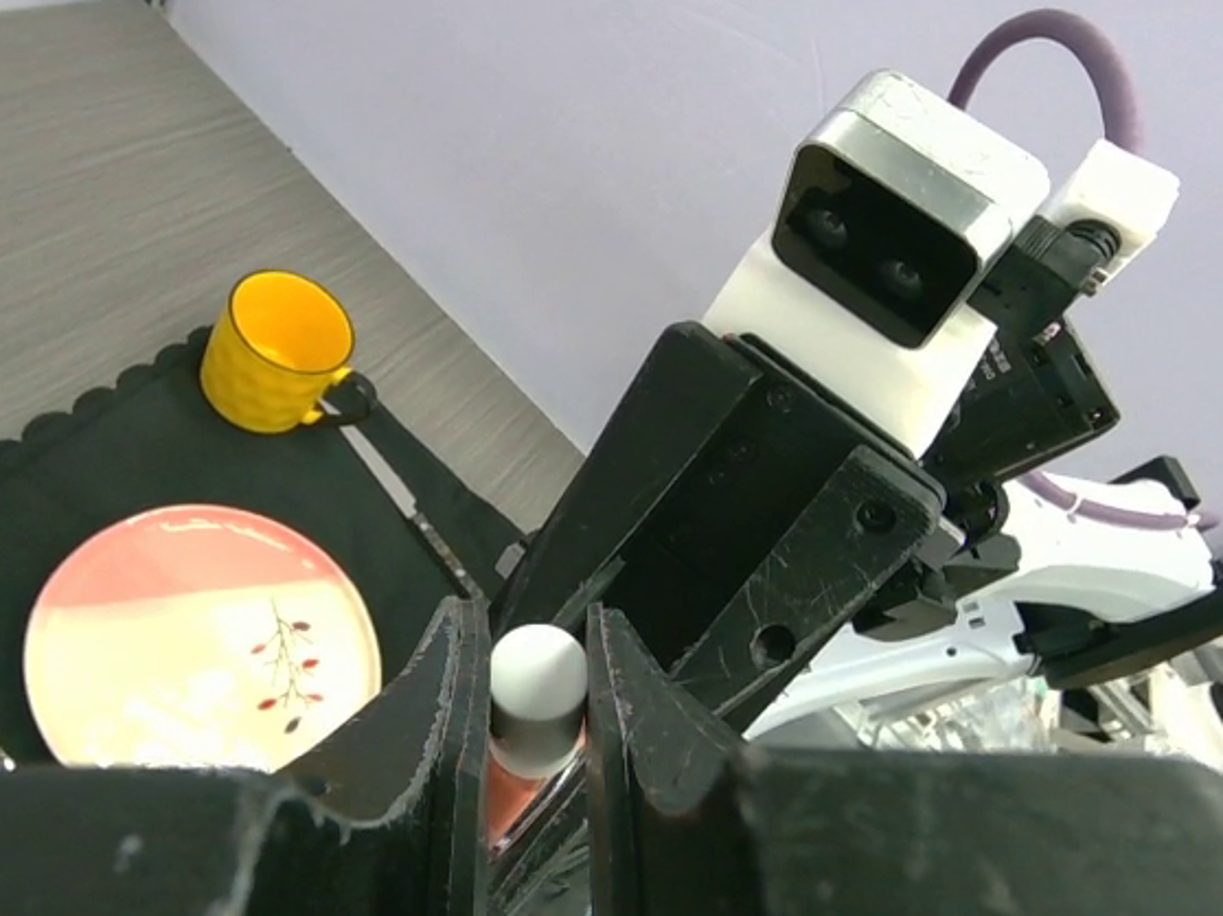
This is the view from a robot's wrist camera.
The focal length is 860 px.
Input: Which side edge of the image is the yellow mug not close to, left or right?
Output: Right.
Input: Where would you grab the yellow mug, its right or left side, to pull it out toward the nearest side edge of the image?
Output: Left.
